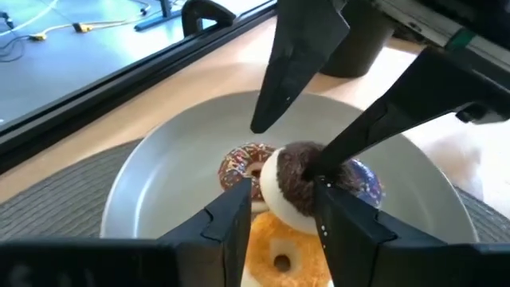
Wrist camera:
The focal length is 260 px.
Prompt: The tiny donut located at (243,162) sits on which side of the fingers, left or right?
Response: Left.

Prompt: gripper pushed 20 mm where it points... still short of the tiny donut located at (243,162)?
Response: Yes.

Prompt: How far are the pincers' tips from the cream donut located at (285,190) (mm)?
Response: Approx. 7 mm.

